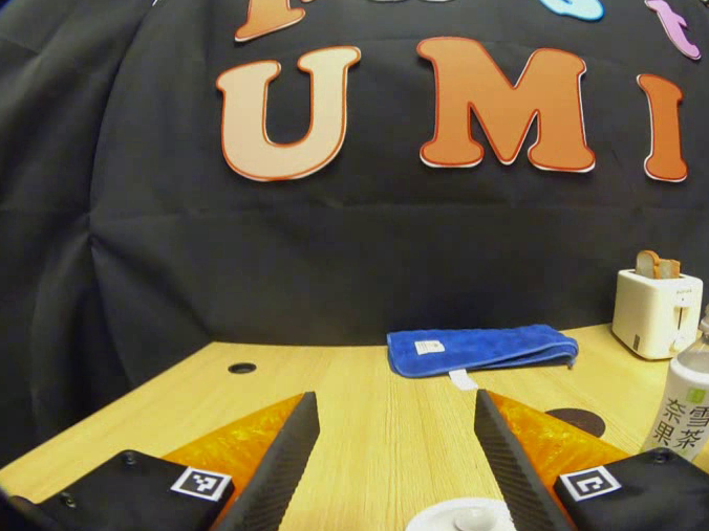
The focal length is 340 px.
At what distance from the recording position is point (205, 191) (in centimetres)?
66.9

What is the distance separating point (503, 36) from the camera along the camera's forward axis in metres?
0.50

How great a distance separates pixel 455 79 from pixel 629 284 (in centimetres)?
55.8

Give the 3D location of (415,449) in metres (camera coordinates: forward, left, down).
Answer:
(0.332, -0.064, 0.245)

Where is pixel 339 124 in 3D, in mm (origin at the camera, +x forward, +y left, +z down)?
(604, 36, -313)

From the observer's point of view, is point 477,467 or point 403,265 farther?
point 403,265

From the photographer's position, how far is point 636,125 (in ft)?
1.50

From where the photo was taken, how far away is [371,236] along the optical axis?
25.20 inches

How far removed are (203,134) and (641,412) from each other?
3.204 feet

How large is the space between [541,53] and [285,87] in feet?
1.79

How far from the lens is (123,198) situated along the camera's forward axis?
0.61 meters

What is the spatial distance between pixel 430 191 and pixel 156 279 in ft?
2.07

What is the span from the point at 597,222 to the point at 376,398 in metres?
0.56

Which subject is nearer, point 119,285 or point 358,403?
point 358,403

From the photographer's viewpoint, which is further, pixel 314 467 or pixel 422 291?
pixel 422 291

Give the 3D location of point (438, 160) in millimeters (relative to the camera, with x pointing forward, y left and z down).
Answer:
(583, -154, -223)

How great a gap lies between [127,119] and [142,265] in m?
0.39

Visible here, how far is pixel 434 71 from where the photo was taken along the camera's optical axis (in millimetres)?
541

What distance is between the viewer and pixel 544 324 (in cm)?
61.6

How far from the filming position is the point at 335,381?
0.54m

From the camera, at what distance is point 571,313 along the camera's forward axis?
1.964ft
